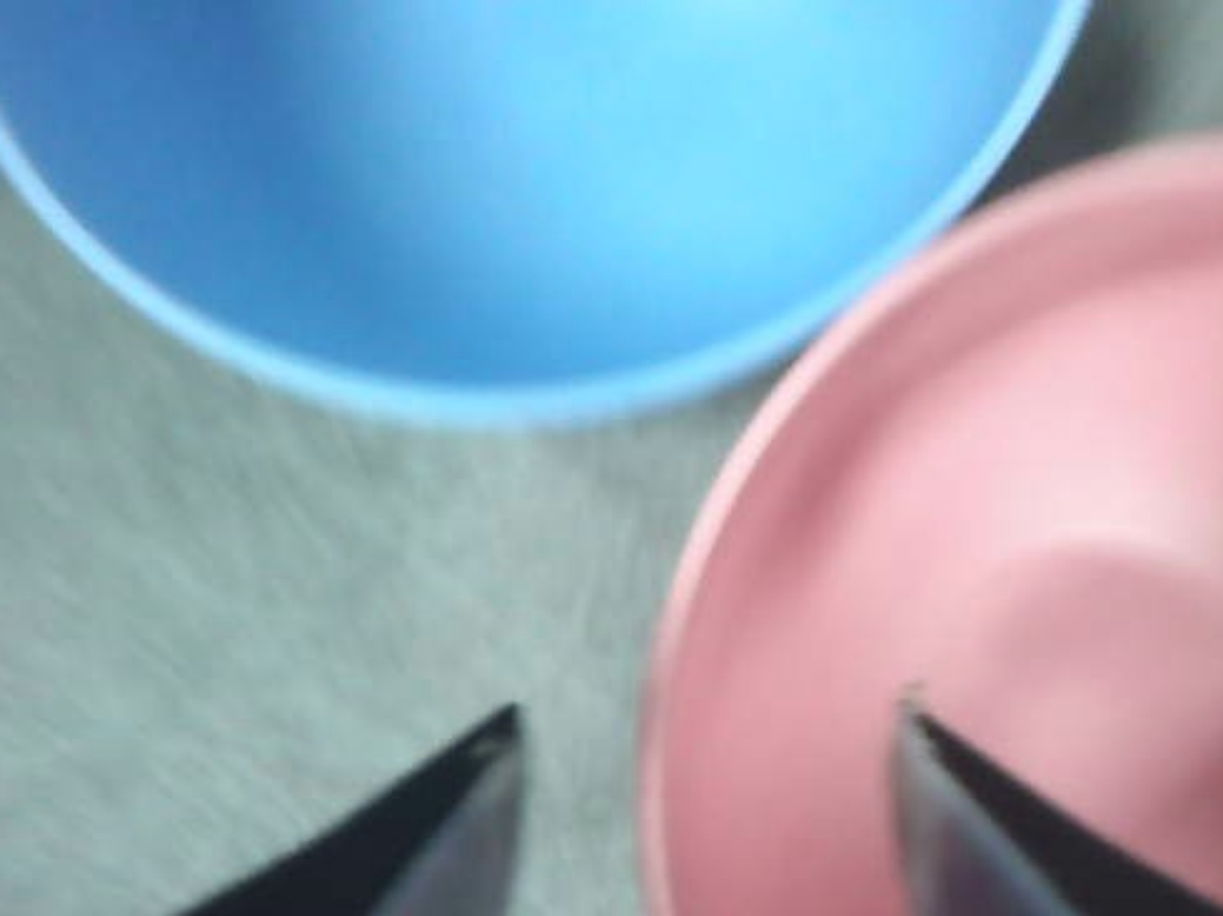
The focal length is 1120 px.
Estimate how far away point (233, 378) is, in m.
0.211
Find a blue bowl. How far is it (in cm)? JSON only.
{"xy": [450, 170], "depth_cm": 19.6}
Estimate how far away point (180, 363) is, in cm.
21.1
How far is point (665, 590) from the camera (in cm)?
20.8
